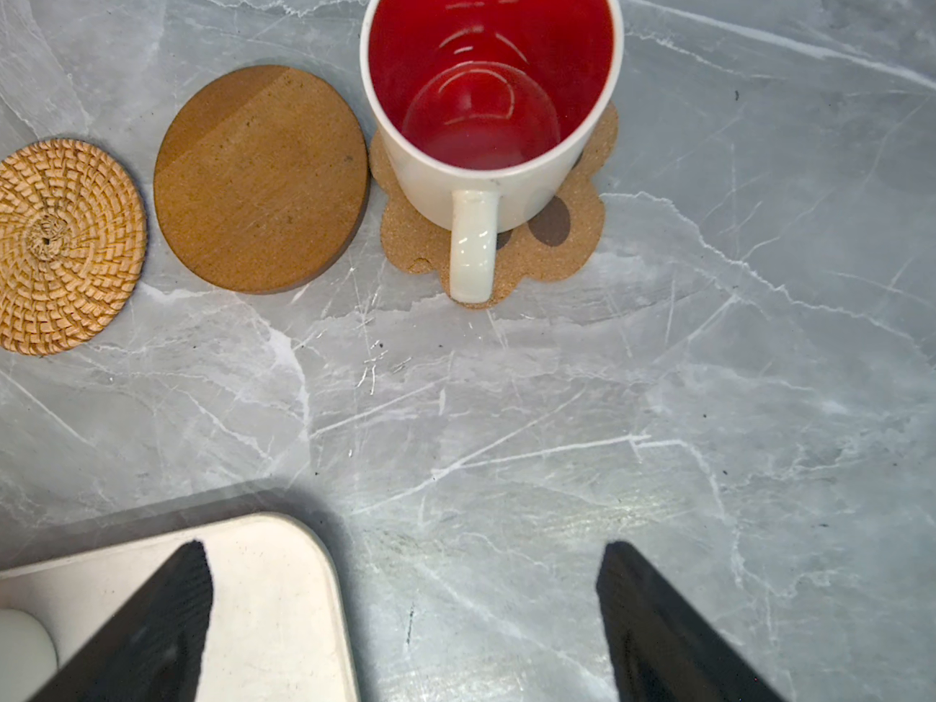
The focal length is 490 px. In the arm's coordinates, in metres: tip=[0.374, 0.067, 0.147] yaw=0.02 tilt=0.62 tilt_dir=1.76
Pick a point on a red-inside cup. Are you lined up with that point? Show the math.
Red-inside cup: pixel (492, 60)
Where the gripper would land if it went straight down: (441, 449)
Offset right in the image: about 0.026 m
Offset up in the image: about 0.166 m
Image right, in the arm's axes = (cos(yaw), sin(yaw)) = (cos(0.02), sin(0.02)) = (1.000, 0.020)
Image up, in the arm's axes = (-sin(yaw), cos(yaw)) = (-0.020, 1.000)
Move = offset right * image right + offset up * image up = 0.026 * (1.000, 0.020) + 0.166 * (-0.020, 1.000) = (0.023, 0.167) m
New position = tip + move = (0.374, 0.067) + (0.023, 0.167) = (0.397, 0.234) m
Length of the move = sqrt(0.023^2 + 0.167^2) = 0.169 m
Lined up (within 0.02 m)? 0.169 >= 0.02, so no
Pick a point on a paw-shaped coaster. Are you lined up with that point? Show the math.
Paw-shaped coaster: pixel (568, 238)
Where the gripper would land if it went straight down: (441, 449)
Offset right in the image: about 0.061 m
Offset up in the image: about 0.091 m
Image right, in the arm's axes = (cos(yaw), sin(yaw)) = (cos(0.02), sin(0.02)) = (1.000, 0.020)
Image up, in the arm's axes = (-sin(yaw), cos(yaw)) = (-0.020, 1.000)
Move = offset right * image right + offset up * image up = 0.061 * (1.000, 0.020) + 0.091 * (-0.020, 1.000) = (0.059, 0.092) m
New position = tip + move = (0.374, 0.067) + (0.059, 0.092) = (0.433, 0.159) m
Length of the move = sqrt(0.059^2 + 0.092^2) = 0.109 m
Lined up (within 0.02 m)? 0.109 >= 0.02, so no
